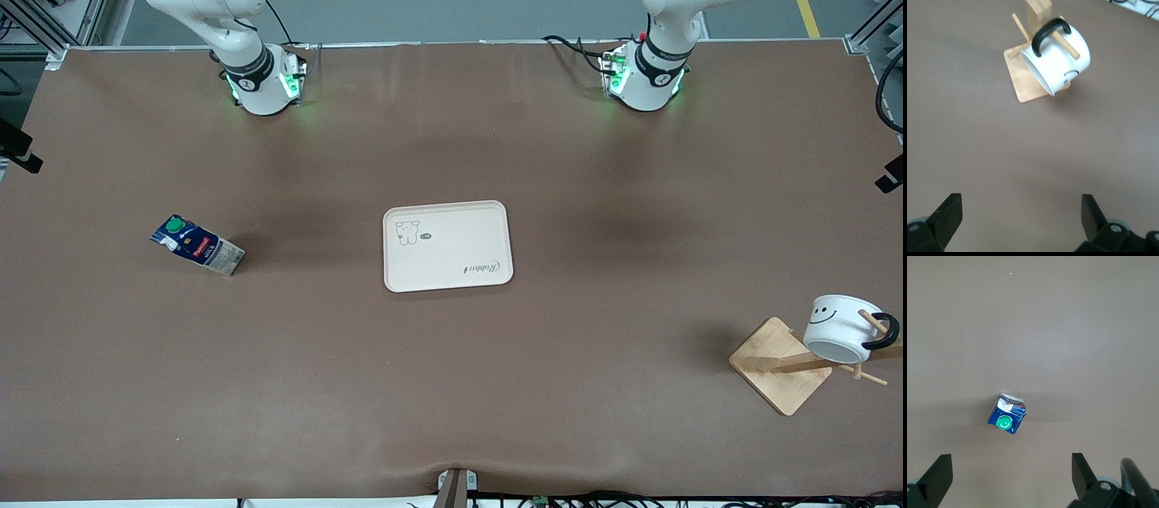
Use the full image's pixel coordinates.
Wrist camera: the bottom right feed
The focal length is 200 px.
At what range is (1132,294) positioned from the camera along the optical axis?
64.8 cm

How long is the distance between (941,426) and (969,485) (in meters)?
0.219

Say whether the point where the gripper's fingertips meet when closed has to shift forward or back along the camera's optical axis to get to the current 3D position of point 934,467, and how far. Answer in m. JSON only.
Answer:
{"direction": "back", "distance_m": 0.038}

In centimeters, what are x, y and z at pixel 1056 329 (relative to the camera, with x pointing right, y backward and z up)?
(7.3, -64.4, 16.5)

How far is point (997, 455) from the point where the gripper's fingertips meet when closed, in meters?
0.541

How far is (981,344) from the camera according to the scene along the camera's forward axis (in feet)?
2.083

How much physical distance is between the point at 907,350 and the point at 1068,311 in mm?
521

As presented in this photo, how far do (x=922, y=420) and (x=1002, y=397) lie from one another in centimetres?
33.5

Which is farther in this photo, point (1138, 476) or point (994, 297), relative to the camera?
point (994, 297)

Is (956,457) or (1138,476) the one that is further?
(956,457)

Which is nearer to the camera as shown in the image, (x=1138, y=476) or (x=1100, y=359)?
(x=1138, y=476)

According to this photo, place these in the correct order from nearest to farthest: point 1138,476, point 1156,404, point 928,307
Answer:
point 1138,476 → point 928,307 → point 1156,404

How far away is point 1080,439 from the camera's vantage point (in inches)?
26.50

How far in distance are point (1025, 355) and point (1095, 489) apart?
0.562 meters

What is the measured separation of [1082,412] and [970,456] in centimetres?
39.3

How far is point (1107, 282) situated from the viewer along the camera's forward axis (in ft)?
2.104

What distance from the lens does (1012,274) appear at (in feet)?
2.048

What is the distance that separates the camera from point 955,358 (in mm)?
634

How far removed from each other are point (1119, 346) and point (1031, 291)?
12.87 inches

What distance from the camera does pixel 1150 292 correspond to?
25.62 inches

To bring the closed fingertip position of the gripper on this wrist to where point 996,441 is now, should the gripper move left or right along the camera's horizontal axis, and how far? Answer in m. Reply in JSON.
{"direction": "left", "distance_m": 0.104}

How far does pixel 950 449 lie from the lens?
653 millimetres

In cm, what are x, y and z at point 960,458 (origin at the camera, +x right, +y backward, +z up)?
(-24.0, -65.7, -25.4)

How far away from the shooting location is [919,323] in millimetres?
620

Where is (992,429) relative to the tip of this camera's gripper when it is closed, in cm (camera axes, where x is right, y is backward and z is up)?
(-11.6, -49.3, -9.6)

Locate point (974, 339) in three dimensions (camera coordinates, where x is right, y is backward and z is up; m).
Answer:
(-0.184, -0.633, 0.133)

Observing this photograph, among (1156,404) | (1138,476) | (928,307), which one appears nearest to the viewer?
(1138,476)
